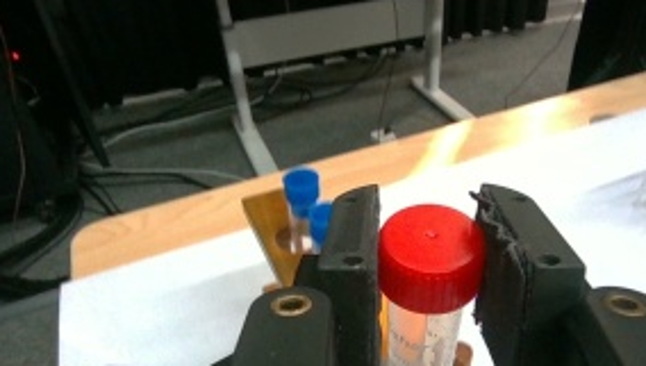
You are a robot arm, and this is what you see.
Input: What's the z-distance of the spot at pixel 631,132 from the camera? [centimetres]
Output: 46.8 centimetres
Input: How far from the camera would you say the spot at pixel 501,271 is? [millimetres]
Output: 80 millimetres
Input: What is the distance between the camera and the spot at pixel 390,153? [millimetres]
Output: 509 millimetres
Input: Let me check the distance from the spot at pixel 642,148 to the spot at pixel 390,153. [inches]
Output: 9.6 inches
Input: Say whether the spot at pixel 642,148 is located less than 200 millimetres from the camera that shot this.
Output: no
